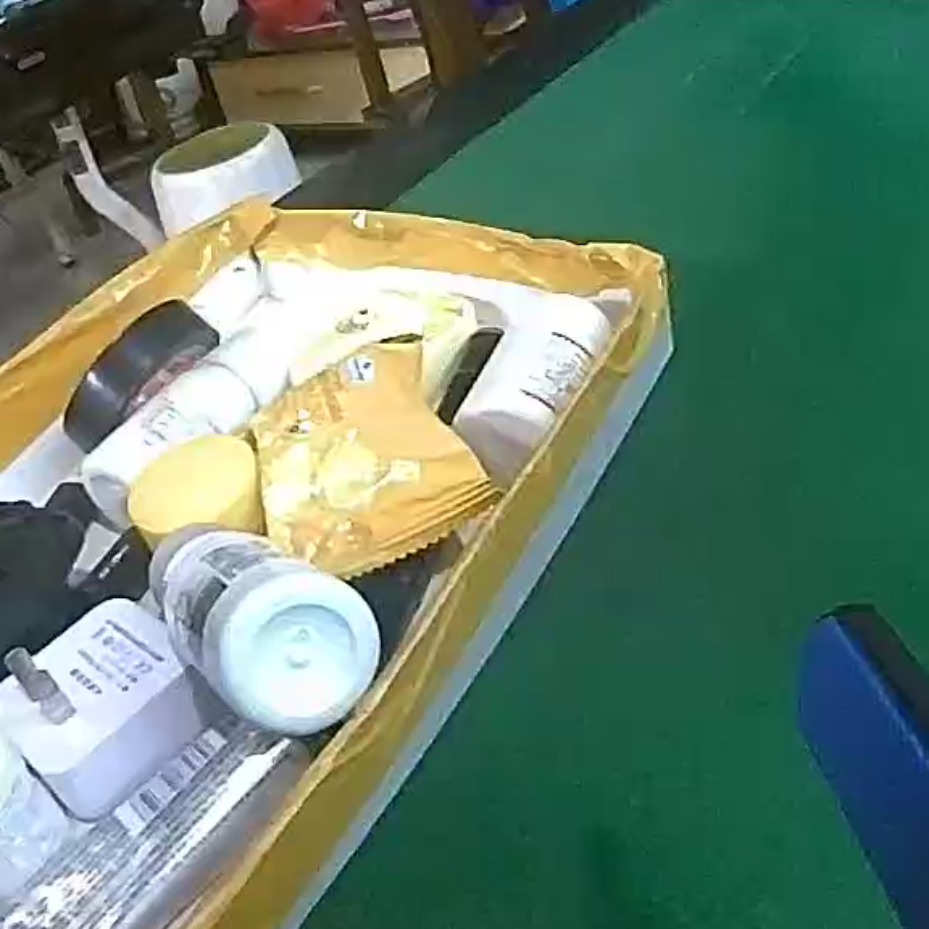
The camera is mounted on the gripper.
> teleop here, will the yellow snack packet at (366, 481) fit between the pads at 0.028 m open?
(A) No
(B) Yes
(A)
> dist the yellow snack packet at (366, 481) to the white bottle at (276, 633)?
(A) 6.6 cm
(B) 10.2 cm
(A)
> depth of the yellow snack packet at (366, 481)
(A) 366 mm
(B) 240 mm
(B)
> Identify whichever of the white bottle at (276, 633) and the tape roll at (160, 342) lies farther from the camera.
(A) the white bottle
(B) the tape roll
(B)
